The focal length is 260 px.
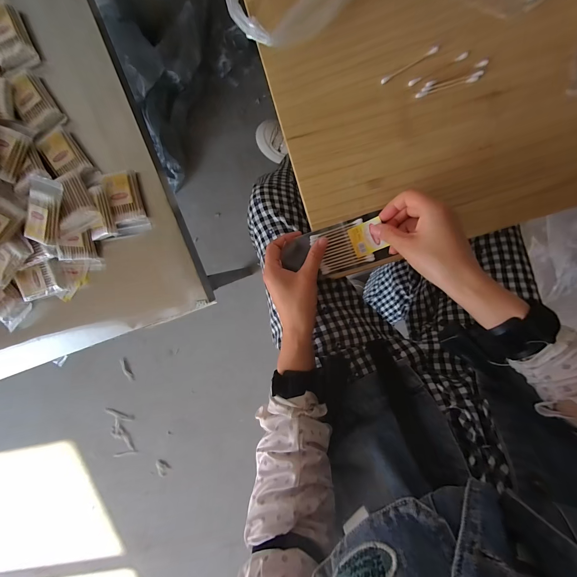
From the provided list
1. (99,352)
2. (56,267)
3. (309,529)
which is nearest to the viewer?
(309,529)

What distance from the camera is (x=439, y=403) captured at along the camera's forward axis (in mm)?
315

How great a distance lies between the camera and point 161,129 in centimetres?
78.7

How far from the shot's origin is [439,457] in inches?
10.42

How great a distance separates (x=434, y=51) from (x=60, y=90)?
0.528 meters

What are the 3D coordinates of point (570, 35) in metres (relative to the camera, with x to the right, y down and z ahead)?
(0.321, -0.289, 0.302)

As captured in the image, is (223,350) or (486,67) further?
(223,350)

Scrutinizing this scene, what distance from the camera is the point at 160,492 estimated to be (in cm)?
99.1

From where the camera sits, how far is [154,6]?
697mm

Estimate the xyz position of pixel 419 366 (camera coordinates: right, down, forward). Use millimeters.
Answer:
(180, 107, 363)

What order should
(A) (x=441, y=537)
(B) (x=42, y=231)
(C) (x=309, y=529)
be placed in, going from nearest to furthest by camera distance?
(A) (x=441, y=537), (C) (x=309, y=529), (B) (x=42, y=231)

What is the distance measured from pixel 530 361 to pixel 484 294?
71 millimetres

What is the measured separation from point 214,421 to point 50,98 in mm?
983

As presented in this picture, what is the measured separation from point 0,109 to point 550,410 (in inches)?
30.40

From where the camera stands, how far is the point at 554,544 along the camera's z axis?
15.8 centimetres

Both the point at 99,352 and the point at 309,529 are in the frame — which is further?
the point at 99,352

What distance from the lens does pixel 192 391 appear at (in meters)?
0.978

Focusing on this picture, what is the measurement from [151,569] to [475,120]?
64.04 inches

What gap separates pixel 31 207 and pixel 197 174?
53.5cm

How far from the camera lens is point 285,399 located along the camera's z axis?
0.299m

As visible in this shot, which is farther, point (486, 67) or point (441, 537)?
point (486, 67)

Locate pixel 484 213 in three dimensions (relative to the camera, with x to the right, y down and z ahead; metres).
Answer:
(0.243, -0.093, 0.329)

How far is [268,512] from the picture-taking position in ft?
0.861
